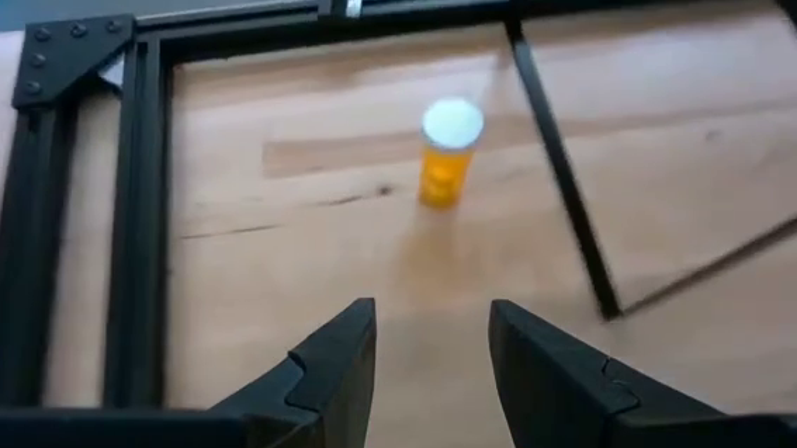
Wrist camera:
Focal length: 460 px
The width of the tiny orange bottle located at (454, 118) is 2 centimetres.
